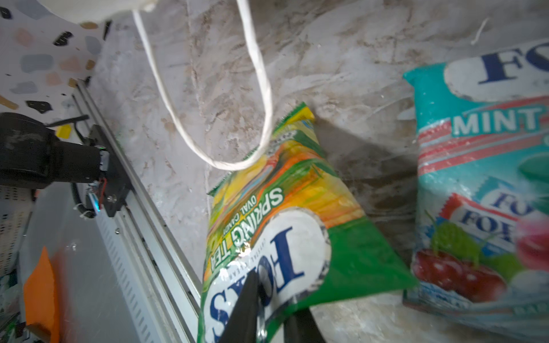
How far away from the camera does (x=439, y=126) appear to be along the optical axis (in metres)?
0.11

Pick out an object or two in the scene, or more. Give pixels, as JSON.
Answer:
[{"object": "green-yellow packet", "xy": [267, 237]}, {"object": "cord handle", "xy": [265, 89]}]

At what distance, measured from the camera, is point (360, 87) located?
0.521ft

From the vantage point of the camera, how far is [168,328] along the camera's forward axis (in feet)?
0.76

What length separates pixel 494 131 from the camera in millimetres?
93

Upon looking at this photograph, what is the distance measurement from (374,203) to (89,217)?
0.49 meters

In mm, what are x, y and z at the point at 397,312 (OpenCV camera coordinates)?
(87, 90, 131)

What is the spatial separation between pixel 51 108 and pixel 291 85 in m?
0.67

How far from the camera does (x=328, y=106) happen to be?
171 mm

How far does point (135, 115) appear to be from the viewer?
33.6 centimetres

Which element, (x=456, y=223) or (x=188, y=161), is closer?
(x=456, y=223)

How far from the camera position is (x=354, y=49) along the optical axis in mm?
165

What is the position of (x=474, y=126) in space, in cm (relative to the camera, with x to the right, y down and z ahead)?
(10.3, -2.1, 9.7)

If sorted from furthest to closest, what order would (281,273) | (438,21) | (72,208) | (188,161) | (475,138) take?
(72,208) > (188,161) > (438,21) > (475,138) > (281,273)

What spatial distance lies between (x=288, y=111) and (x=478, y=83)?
12.8cm

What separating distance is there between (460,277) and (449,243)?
0.051ft

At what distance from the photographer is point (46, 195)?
512mm

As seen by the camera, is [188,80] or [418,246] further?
[188,80]
